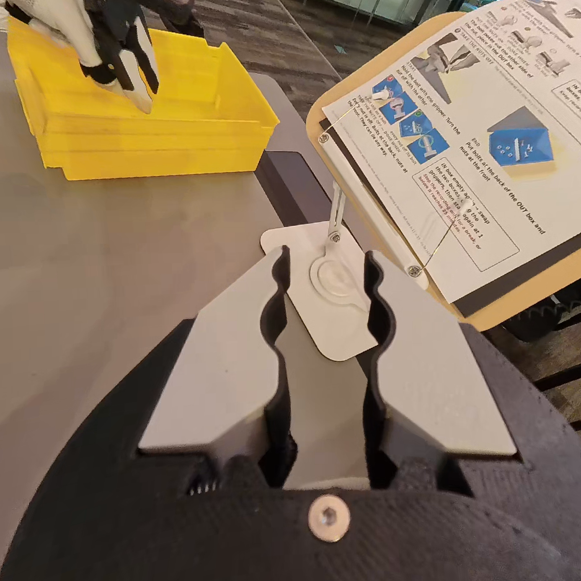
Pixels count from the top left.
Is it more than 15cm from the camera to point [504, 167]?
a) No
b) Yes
b)

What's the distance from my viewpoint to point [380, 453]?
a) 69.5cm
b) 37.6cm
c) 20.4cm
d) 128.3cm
b)

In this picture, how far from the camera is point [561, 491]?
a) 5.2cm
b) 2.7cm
a)

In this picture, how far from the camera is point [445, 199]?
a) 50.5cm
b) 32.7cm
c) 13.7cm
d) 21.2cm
b)

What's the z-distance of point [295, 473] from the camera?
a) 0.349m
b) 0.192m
a)

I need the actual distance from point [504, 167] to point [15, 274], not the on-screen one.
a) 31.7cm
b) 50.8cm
b)

